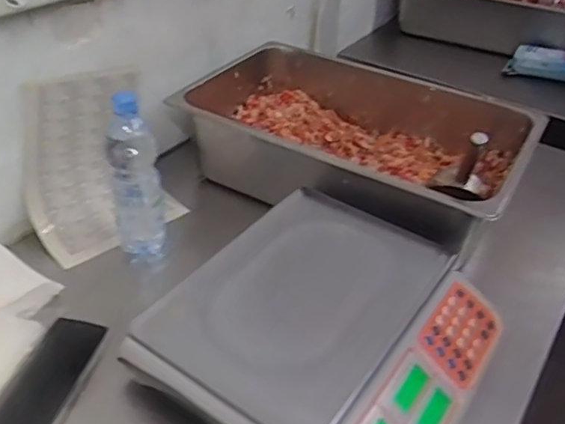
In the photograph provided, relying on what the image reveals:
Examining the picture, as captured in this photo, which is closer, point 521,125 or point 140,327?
point 140,327

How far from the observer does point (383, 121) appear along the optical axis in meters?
1.094

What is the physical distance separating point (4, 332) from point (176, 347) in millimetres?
240

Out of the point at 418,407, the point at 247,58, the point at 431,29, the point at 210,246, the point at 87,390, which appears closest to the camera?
the point at 418,407

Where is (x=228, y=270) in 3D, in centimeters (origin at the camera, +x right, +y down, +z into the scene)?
(-6.2, 6.8, 65.9)

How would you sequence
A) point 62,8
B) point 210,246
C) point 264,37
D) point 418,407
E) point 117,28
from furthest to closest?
point 264,37 > point 210,246 > point 117,28 > point 62,8 > point 418,407

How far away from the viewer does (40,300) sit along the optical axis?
0.721 meters

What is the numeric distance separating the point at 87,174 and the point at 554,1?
109.0 cm

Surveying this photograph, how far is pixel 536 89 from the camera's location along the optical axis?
1.308 m

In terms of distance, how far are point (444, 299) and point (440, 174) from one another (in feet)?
0.688

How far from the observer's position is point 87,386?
0.657 meters

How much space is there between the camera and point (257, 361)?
559 millimetres

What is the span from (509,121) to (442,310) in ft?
1.406

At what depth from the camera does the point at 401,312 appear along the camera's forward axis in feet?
2.116

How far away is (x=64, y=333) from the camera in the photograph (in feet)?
2.319

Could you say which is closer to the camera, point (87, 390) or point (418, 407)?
point (418, 407)

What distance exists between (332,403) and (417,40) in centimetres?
129.7

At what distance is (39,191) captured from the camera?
0.843 meters

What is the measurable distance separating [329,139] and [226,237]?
26.5 cm

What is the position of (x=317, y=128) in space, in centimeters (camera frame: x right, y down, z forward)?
(6.6, -15.6, 106.6)

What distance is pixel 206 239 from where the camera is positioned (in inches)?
39.06

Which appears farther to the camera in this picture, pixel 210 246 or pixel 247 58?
pixel 247 58

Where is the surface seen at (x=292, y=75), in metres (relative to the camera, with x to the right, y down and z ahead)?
(0.021, -0.273, 1.138)
